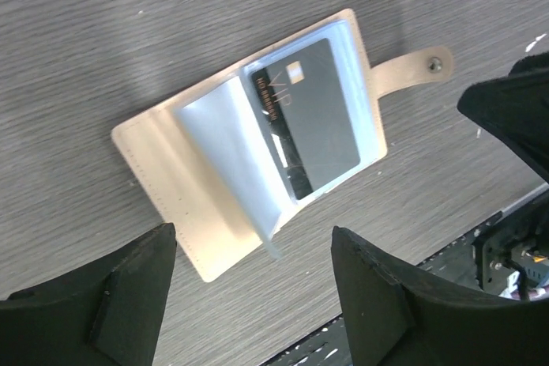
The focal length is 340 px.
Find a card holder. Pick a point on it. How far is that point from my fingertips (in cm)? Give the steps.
Where the fingertips would meet: at (250, 232), depth ≈ 14.9 cm
Card holder: at (252, 142), depth ≈ 20.1 cm
Forward = object depth - fingertip depth = 20.1 - 14.9 = 5.2 cm
Right of the fingertips ≈ 0.0 cm
Down from the fingertips ≈ -4.6 cm
Straight-line distance = √(forward² + right² + down²) = √(5.2² + 0.0² + (-4.6)²) = 6.9 cm
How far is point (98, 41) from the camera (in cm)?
16.0
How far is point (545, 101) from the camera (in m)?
0.14
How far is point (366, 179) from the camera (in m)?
0.26
